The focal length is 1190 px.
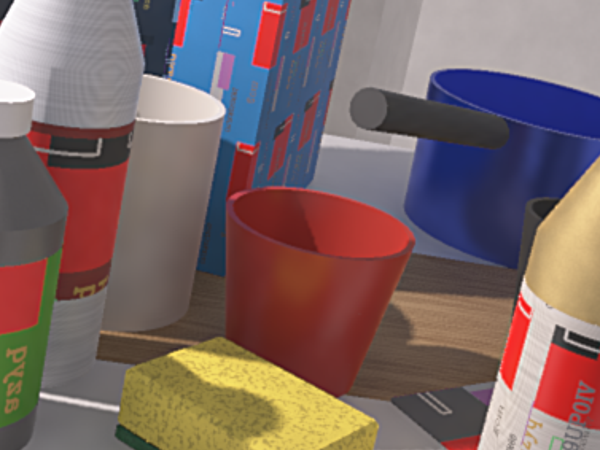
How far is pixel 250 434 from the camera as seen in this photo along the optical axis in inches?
17.55

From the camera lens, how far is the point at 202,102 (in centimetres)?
60.5

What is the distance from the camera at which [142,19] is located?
0.72 metres

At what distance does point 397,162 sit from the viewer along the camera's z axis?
37.34 inches

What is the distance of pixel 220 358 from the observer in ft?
1.64

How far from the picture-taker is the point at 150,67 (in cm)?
73.7

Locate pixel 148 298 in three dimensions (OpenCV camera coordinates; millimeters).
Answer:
(-71, 34, 575)

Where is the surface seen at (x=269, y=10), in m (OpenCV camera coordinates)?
(-0.016, -0.110, 0.610)

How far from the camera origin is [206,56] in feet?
2.05

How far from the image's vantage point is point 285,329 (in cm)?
52.4

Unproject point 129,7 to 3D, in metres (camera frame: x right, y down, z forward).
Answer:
(-0.068, -0.088, 0.480)

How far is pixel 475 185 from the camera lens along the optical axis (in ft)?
2.50
